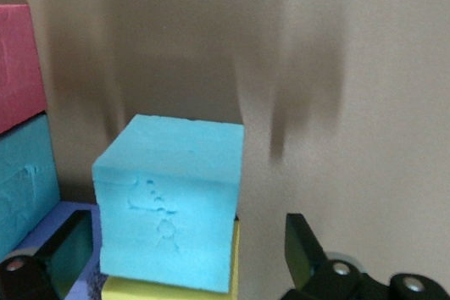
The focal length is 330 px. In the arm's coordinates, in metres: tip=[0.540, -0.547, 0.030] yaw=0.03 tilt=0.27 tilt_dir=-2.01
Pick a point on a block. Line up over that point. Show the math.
Block: at (169, 208)
Where the gripper would land: (189, 230)
Gap right in the image ≈ -0.002 m
Gap up in the image ≈ 0.029 m
Image right, in the arm's axes = (cos(yaw), sin(yaw)) = (cos(0.03), sin(0.03)) = (1.000, 0.030)
Image up, in the arm's axes = (-sin(yaw), cos(yaw)) = (-0.030, 1.000)
Move = gap right × image right + gap up × image up = -0.002 × (1.000, 0.030) + 0.029 × (-0.030, 1.000) = (-0.003, 0.029) m
Target = tip + move = (0.540, -0.547) + (-0.003, 0.029) = (0.537, -0.518) m
Distance to move = √((-0.003)² + 0.029²) = 0.029 m
Already lined up (within 0.02 m)? 0.029 ≥ 0.02, so no
